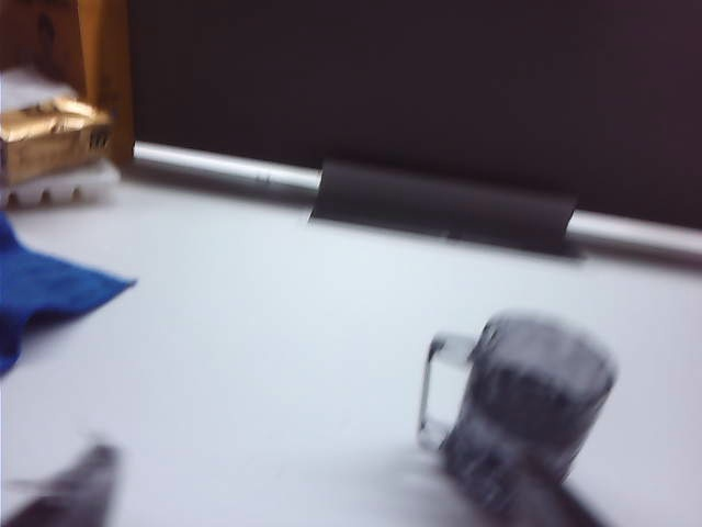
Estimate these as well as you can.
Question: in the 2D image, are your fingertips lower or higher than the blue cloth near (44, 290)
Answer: lower

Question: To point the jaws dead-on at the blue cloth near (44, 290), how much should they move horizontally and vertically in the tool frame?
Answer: left by 25.5 centimetres; down by 14.0 centimetres

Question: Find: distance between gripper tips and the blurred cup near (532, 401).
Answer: 19.9 centimetres

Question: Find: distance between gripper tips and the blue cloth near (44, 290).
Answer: 40.7 centimetres

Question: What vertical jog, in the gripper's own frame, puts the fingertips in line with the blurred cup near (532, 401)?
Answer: down by 11.2 centimetres

